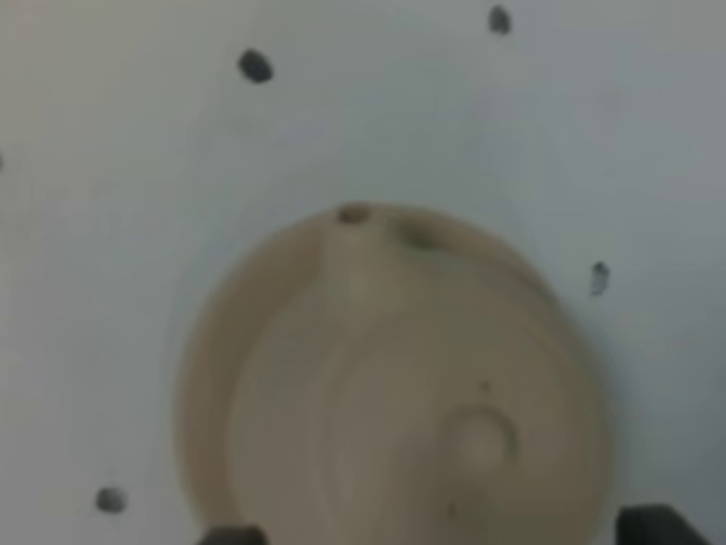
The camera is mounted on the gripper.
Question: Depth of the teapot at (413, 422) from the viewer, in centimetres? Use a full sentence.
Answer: From the lens, the teapot at (413, 422) is about 21.7 cm away.

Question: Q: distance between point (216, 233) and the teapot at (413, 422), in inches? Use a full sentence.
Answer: The distance separating point (216, 233) and the teapot at (413, 422) is roughly 3.4 in.

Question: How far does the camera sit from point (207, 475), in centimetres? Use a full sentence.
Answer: From the viewpoint of this photo, point (207, 475) is 25.9 cm away.

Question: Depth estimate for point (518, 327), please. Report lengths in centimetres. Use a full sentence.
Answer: In camera coordinates, point (518, 327) has a depth of 23.1 cm.

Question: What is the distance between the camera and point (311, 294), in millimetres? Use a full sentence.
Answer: Looking through the camera, point (311, 294) is about 232 mm away.

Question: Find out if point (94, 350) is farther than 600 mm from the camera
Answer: no

